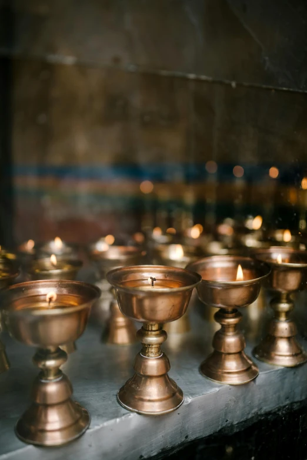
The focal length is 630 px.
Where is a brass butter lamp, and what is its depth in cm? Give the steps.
Pixel: (47, 332)
Edges: (48, 279), (52, 445)
Apparent size = √((52 − 48)² + (445 − 279)²) = 166 px
Real size ≈ 11.1 cm
Depth = focal length × real size ÷ apparent size = 630 × 11.1 ÷ 166 = 42.1 cm
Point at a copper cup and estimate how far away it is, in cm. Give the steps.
Pixel: (151, 333)
Edges: (150, 414), (153, 265)
Apparent size = √((153 − 150)² + (414 − 265)²) = 149 px
Real size ≈ 10.8 cm
Depth = focal length × real size ÷ apparent size = 630 × 10.8 ÷ 149 = 45.7 cm
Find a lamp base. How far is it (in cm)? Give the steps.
Pixel: (52, 405)
Edges: (52, 349), (52, 445)
Apparent size = 445 − 349 = 96 px
Real size ≈ 6.5 cm
Depth = focal length × real size ÷ apparent size = 630 × 6.5 ÷ 96 = 42.7 cm
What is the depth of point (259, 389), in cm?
50.6
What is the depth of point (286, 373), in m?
0.522
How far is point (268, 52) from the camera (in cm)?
58.8
